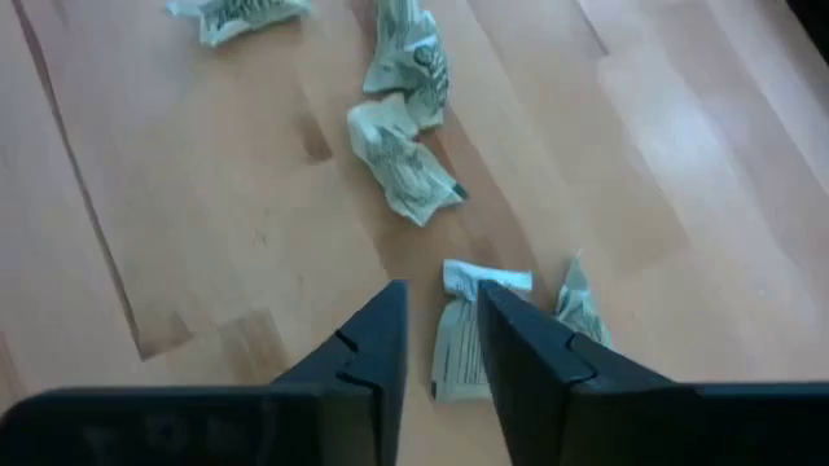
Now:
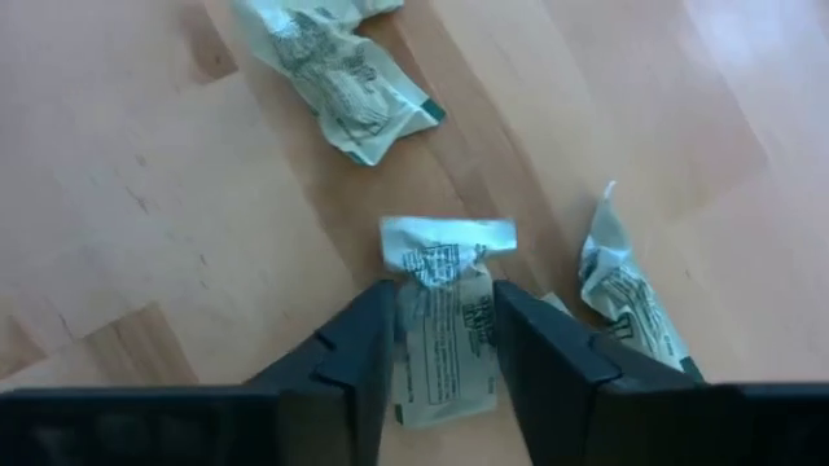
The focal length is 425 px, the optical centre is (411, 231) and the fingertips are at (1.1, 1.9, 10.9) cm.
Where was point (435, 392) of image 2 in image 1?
[463, 375]
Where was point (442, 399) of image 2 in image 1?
[466, 381]
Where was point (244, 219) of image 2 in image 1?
[330, 256]
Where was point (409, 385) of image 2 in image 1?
[446, 368]
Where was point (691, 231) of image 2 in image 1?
[635, 285]
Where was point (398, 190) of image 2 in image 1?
[434, 244]
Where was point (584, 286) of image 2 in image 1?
[559, 316]
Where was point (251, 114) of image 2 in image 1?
[340, 186]
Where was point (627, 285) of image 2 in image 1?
[588, 318]
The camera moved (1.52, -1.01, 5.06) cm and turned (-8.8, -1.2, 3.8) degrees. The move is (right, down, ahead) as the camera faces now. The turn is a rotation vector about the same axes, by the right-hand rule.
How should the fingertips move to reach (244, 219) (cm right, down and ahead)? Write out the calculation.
Same point in image 1: (330, 256)
Lens distortion: small
Without the rotation = (330, 256) rotated by (8.8, 1.2, -3.8) degrees = (339, 196)
Parallax in x = 339 − 244 = 95 px
Pixels from centre = 339 − 411 = -72 px
Depth = (focal length × move right − pixels from centre × move ahead) ÷ parallax = (425 × 1.52 − (-72) × 5.06) ÷ 95 = (646 − (-364.32)) ÷ 95 = 1010.32 ÷ 95 = 10.6 cm
Right of the camera = (x − centre x) × depth ÷ focal length = (244 − 411) × 10.6 ÷ 425 = -4.2 cm
Down from the camera = (y − centre y) × depth ÷ focal length = (219 − 231) × 10.6 ÷ 425 = -0.3 cm
Offset = (right, down, depth) − fingertips = (-4.2, -0.3, 10.6) − (1.1, 1.9, 10.9) = (-5.3, -2.2, -0.3) cm
If I closed now, would that point be between the fingertips? no
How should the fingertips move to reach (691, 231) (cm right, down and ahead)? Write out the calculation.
Same point in image 1: (635, 285)
Lens distortion: small
Without the rotation = (635, 285) rotated by (8.8, 1.2, -3.8) degrees = (646, 204)
Parallax in x = 646 − 691 = -45 px
Pixels from centre = 646 − 411 = 235 px
Depth = (focal length × move right − pixels from centre × move ahead) ÷ parallax = (425 × 1.52 − 235 × 5.06) ÷ (-45) = (646 − 1189.1) ÷ (-45) = -543.1 ÷ (-45) = 12.1 cm
Right of the camera = (x − centre x) × depth ÷ focal length = (691 − 411) × 12.1 ÷ 425 = 8.0 cm
Down from the camera = (y − centre y) × depth ÷ focal length = (231 − 231) × 12.1 ÷ 425 = 0.0 cm
Offset = (right, down, depth) − fingertips = (8.0, 0.0, 12.1) − (1.1, 1.9, 10.9) = (6.9, -1.9, 1.2) cm
If I closed now, would that point be between the fingertips? no
